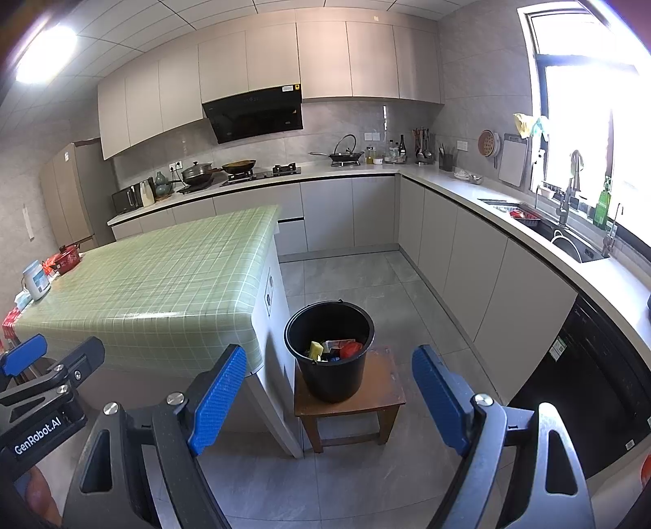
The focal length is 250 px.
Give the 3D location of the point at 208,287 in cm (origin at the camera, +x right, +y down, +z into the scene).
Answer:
(-25.7, 1.7, 49.6)

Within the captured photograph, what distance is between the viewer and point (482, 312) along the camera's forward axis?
1.128m

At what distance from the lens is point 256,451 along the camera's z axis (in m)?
0.912

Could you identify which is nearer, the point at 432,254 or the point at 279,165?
the point at 432,254

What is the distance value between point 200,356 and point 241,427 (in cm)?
76.5

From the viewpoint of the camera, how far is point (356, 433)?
3.177 feet

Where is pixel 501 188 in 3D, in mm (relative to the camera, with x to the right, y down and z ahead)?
(1216, -643, 1352)

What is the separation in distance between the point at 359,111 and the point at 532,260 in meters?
2.145

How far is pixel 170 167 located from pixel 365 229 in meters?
2.190

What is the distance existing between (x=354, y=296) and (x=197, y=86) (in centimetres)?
229.2

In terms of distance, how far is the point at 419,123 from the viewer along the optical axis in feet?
6.986

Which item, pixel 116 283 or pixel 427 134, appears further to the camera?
pixel 427 134

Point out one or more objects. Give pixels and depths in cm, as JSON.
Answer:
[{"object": "green table", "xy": [154, 280], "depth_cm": 54.8}, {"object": "small brown stool", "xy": [382, 392], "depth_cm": 72.2}, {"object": "black bucket", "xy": [330, 368], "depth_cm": 57.0}]

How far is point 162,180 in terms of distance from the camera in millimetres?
2086

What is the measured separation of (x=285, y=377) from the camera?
2.779ft

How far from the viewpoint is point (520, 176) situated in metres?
1.158

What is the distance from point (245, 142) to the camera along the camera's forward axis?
213.3 centimetres

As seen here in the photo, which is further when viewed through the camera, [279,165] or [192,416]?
[279,165]
